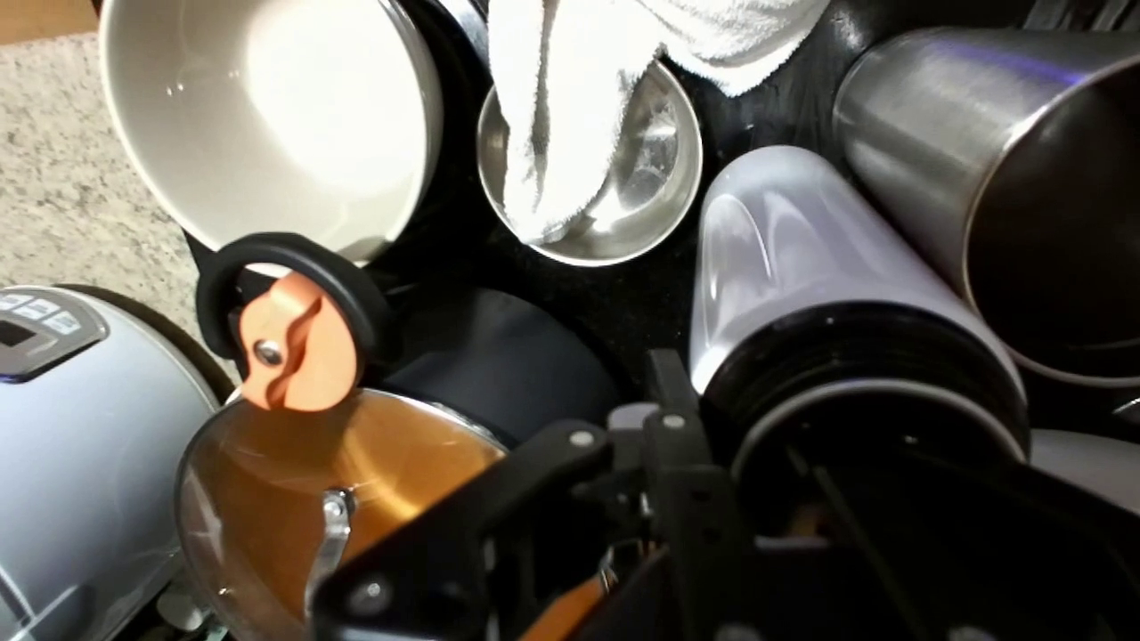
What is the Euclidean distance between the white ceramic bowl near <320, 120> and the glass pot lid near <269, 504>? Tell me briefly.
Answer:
About 8.8 inches, straight-line.
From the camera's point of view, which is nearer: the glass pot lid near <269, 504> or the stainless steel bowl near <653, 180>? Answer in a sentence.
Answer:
The stainless steel bowl sits closer.
